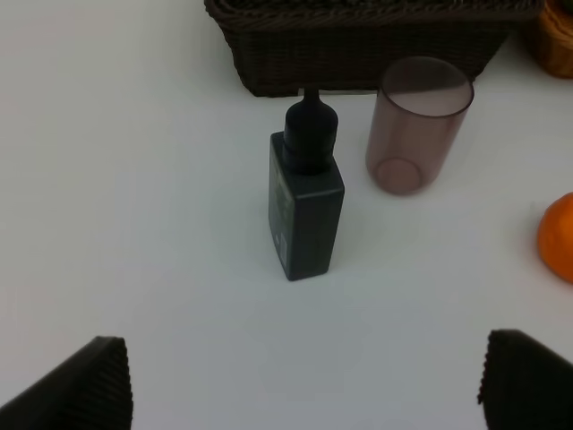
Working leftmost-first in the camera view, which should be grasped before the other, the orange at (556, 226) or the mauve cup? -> the mauve cup
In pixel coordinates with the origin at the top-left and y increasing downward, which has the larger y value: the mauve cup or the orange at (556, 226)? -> the orange
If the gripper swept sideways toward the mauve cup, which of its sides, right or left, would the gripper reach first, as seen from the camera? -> left
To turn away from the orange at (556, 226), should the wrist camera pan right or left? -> left
